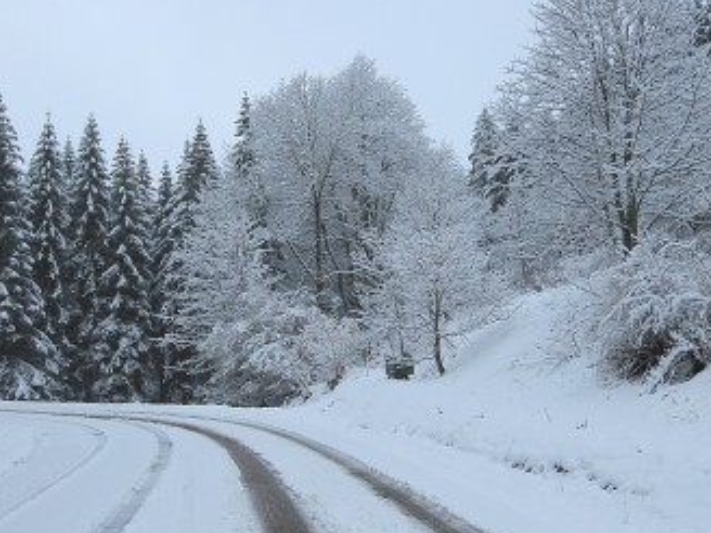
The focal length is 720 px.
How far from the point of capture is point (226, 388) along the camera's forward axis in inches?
1279

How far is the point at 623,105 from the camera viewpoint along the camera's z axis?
16263 millimetres

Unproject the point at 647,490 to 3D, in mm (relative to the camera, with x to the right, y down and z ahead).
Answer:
(3147, 2430, 8173)

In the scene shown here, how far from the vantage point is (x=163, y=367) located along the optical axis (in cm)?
4107

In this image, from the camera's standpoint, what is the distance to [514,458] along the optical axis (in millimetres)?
11041

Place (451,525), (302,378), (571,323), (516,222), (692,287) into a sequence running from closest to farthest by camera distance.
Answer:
(451,525), (692,287), (571,323), (516,222), (302,378)

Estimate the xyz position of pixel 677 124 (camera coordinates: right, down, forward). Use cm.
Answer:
(676, -300, 1570)

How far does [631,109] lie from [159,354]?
103 feet

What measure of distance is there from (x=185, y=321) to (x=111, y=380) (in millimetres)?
7386

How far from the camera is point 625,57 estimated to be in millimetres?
16212

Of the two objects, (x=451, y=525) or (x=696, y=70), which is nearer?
(x=451, y=525)

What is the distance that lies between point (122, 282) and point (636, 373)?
30.7 metres

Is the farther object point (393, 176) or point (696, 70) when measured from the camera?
point (393, 176)

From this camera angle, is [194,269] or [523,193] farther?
[194,269]

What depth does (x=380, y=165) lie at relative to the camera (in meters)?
34.8

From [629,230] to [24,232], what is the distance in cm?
3036

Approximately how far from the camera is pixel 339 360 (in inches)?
1080

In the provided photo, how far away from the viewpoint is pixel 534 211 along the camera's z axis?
18.2 m

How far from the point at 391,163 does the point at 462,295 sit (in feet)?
44.7

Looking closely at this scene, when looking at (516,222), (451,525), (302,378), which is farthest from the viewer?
(302,378)

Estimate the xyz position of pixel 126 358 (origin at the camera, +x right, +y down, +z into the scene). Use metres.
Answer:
(-12.29, 4.94, 38.30)

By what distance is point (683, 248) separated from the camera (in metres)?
13.7

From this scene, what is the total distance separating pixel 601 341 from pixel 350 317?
709 inches
